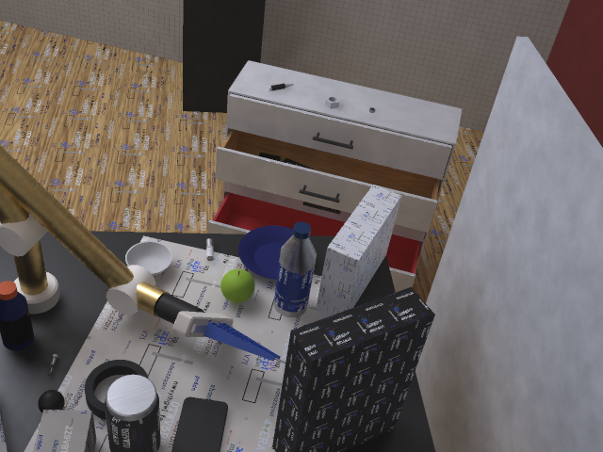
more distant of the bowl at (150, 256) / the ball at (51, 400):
The bowl.
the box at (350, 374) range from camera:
97 centimeters.
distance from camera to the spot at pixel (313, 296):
137 centimeters.
